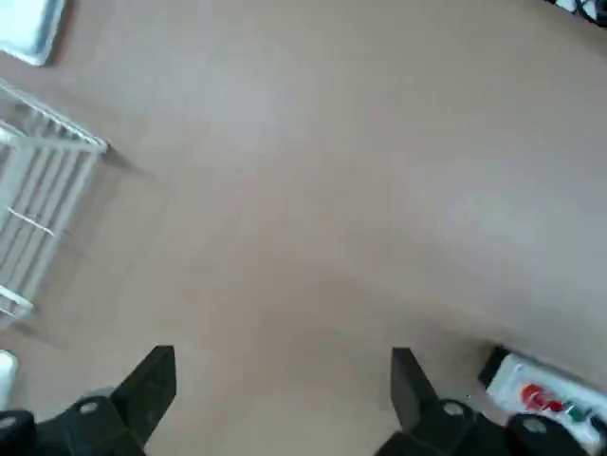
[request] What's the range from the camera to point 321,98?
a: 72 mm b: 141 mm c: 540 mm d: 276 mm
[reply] c
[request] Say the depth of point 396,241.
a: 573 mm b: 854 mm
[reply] a
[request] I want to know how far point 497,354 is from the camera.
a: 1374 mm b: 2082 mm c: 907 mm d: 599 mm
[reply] d
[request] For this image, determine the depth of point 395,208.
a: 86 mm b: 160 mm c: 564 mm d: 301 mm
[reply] c
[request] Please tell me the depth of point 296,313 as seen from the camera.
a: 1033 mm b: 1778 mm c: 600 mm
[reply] c
